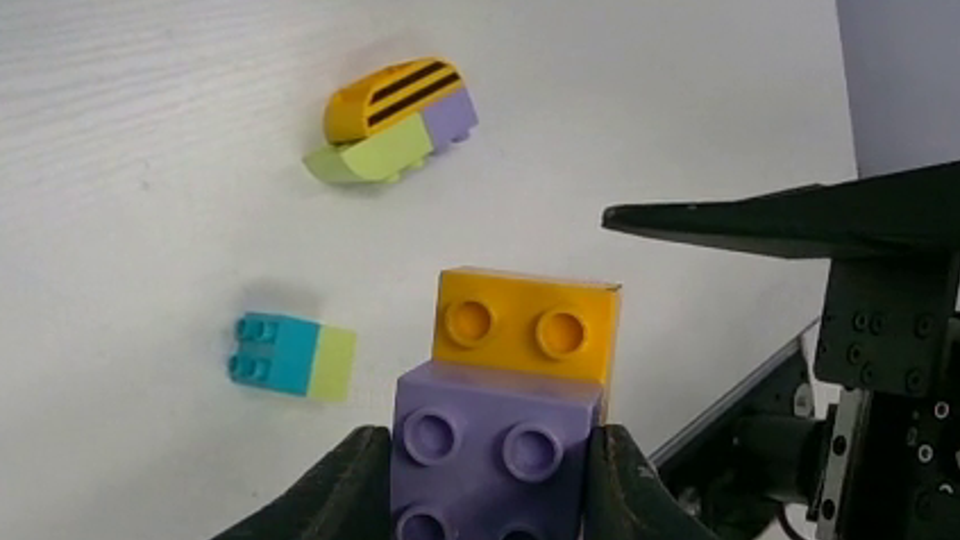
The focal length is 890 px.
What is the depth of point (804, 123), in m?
0.695
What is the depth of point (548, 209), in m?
0.501
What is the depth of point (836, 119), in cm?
73.1
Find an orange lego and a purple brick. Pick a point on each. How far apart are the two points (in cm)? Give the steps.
Orange lego: at (498, 321), depth ≈ 15.7 cm
Purple brick: at (486, 470), depth ≈ 14.3 cm
Difference in the image plane ≈ 2.5 cm
Depth difference = 15.7 − 14.3 = 1.4 cm
Distance = √(difference in the image plane² + depth difference²) = √(2.5² + 1.4²) = 2.9 cm
